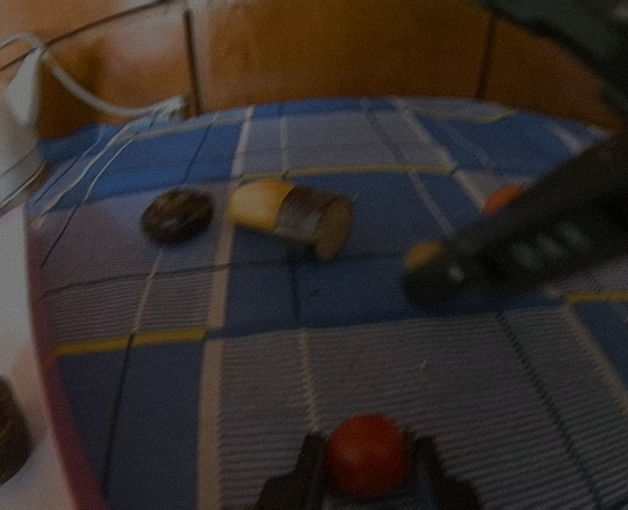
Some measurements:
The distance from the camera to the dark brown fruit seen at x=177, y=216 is 21 cm.
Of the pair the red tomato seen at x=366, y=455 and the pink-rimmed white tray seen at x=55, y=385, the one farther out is the pink-rimmed white tray.
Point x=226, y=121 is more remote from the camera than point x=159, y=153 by 7 cm.
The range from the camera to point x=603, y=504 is 9 cm.
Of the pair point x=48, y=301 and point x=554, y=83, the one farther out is point x=554, y=83.
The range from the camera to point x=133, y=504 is 10 cm.
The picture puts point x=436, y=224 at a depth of 23 cm.
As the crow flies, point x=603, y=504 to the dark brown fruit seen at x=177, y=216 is 25 cm.
